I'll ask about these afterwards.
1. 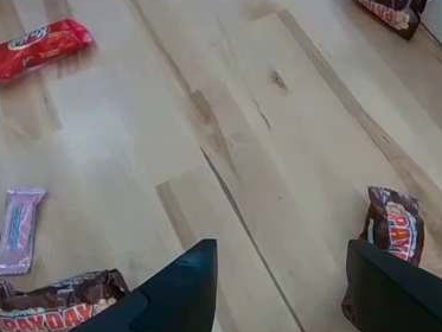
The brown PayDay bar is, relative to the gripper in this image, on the left.
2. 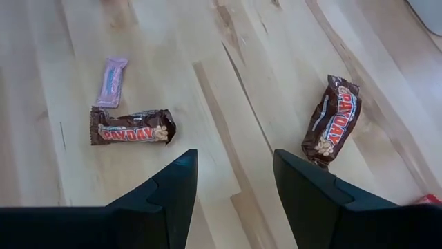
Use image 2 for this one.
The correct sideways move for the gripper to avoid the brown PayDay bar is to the left.
